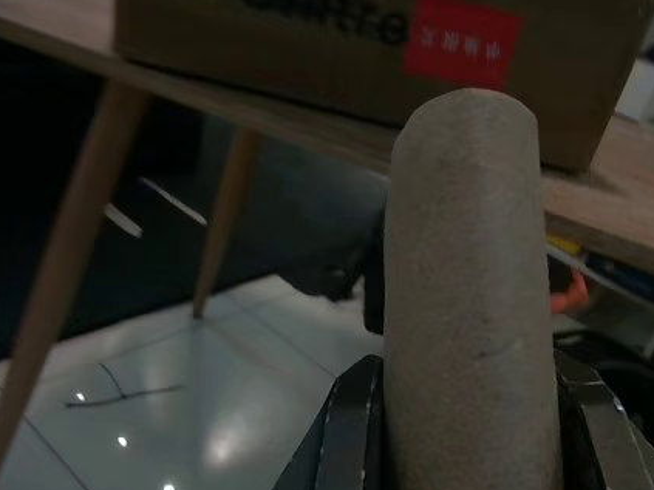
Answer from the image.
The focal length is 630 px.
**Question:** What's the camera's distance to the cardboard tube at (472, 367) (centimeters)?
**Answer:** about 7.5 centimeters

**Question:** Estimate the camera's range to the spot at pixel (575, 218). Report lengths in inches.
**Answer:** about 20.7 inches

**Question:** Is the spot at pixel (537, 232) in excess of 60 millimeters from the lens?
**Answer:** yes

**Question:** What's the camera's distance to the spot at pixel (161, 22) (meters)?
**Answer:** about 0.579 meters

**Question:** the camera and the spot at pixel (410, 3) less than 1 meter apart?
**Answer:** yes

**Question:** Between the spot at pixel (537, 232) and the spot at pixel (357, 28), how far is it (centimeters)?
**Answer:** about 52.3 centimeters

